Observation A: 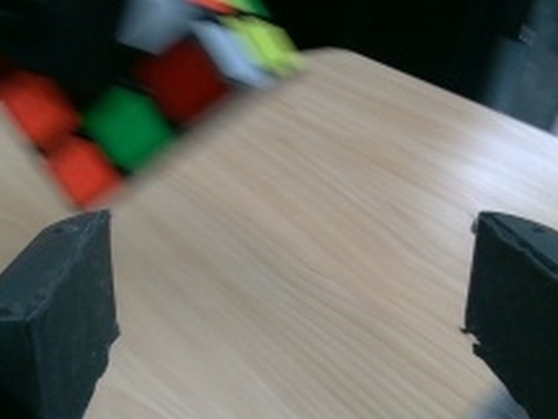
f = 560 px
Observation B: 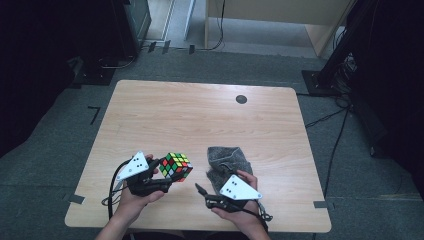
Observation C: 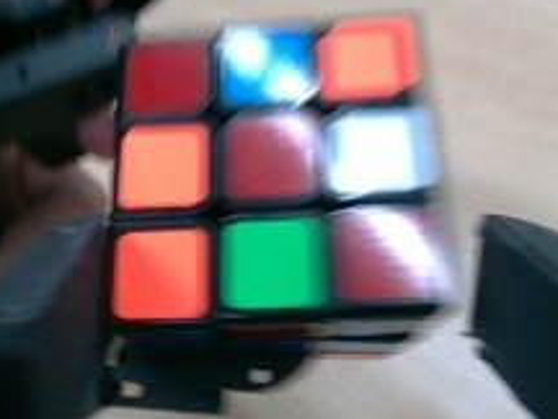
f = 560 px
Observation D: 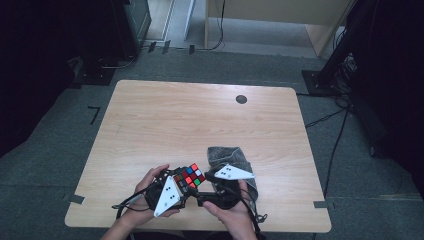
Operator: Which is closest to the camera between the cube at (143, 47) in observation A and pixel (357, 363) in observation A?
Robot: The cube at (143, 47) in observation A
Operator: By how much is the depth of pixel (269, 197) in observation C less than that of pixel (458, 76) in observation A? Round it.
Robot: 136 centimeters
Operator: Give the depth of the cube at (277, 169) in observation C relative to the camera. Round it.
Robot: 11 centimeters
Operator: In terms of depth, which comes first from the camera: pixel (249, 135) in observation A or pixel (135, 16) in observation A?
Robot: Pixel (135, 16) in observation A
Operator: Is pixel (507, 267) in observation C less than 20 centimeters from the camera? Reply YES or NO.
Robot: YES
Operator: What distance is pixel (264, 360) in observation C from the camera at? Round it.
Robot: 12 centimeters
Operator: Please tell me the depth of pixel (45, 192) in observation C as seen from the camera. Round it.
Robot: 17 centimeters
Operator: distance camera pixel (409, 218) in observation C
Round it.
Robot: 10 centimeters
